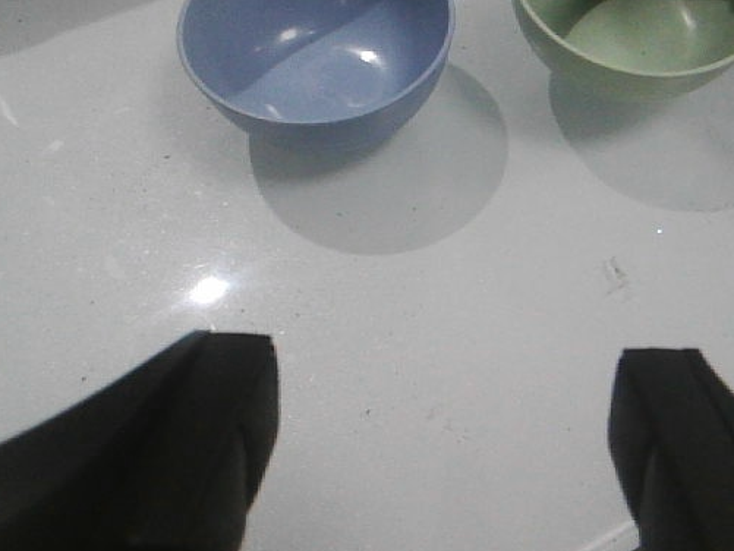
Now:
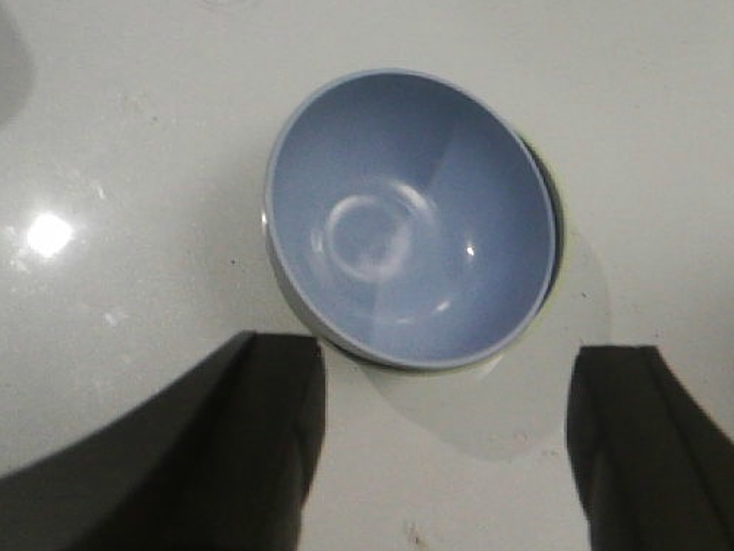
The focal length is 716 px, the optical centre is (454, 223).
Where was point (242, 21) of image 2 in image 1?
out of view
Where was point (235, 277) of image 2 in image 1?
[465, 59]
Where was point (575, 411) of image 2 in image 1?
on the gripper
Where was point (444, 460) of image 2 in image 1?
[646, 212]
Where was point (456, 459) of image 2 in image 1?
[658, 212]
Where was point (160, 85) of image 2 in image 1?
out of view
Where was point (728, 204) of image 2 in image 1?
out of view
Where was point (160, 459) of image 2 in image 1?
on the gripper
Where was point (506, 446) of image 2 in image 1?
[707, 209]
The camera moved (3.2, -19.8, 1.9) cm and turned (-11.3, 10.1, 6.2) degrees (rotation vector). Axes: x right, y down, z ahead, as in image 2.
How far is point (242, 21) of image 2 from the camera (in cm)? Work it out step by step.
Same point in image 1: out of view, so can't triangulate
Estimated depth ≈ 41.6 cm
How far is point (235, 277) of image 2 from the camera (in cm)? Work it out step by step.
Same point in image 1: (465, 59)
Lens distortion: small
Without the rotation = (465, 59) rotated by (11.3, -10.1, -6.2) degrees = (306, -96)
Disparity in y = -96 - 277 = -373 px
Pixels from centre = -96 - 223 = -319 px
Depth = (focal length × move down - pixels from centre × move ahead) / disparity = (716 × (-19.8) - (-319) × 1.9) / (-373) = (-14176.8 - (-606.1)) / (-373) = -13570.7 / (-373) = 36.4 cm
